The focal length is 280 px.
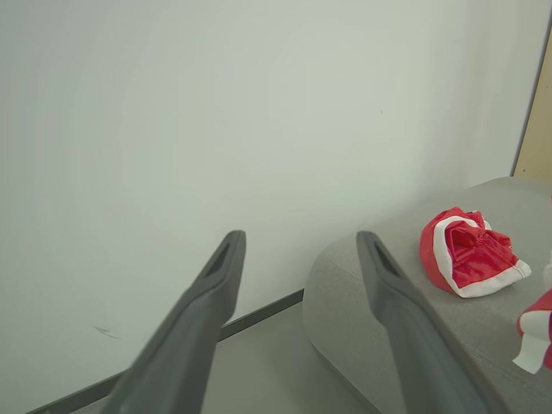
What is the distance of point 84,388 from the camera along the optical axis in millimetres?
720

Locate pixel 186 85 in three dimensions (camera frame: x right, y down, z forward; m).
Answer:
(-0.192, -0.263, 0.641)

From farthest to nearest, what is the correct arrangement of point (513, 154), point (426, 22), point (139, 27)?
point (513, 154) → point (426, 22) → point (139, 27)

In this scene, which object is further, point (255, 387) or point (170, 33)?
point (255, 387)

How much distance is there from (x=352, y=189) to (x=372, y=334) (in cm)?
58.1

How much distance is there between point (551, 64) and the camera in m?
1.205

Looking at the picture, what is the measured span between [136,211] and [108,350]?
0.375 m

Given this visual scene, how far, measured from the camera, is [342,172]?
939 mm

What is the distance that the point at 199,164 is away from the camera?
0.707 metres

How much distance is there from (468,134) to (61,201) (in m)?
1.516

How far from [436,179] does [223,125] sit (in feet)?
3.294

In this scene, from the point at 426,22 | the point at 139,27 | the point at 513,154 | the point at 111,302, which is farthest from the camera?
the point at 513,154

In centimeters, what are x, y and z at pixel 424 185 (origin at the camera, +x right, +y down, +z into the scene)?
(65.8, -9.7, 119.3)

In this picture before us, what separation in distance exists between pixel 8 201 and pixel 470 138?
1629 millimetres

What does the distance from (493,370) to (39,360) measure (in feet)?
2.967

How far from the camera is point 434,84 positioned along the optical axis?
1.018m

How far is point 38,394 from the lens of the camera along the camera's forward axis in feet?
2.206

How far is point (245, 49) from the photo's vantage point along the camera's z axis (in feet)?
2.207

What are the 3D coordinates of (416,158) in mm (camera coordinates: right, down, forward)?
(577, -199, 1109)

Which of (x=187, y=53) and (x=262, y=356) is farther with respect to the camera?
(x=262, y=356)

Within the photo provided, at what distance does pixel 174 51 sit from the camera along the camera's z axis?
1.999 feet

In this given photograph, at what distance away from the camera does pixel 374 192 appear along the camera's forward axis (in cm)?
104.6

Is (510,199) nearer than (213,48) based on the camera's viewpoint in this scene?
No
